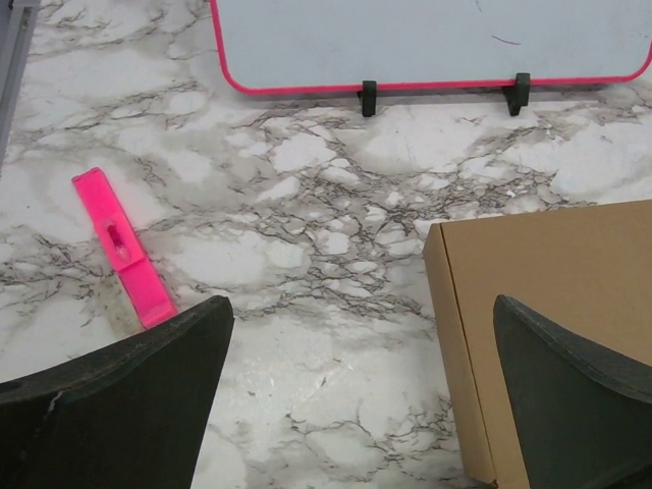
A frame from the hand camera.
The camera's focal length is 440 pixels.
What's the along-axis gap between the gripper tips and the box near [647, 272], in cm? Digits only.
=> 11.7
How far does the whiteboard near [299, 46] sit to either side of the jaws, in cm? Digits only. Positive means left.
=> 6.6
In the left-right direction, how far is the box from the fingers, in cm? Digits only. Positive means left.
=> -20.8
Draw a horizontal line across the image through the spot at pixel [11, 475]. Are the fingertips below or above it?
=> above
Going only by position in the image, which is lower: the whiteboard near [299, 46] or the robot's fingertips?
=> the robot's fingertips
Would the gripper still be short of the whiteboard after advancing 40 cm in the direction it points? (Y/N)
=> N
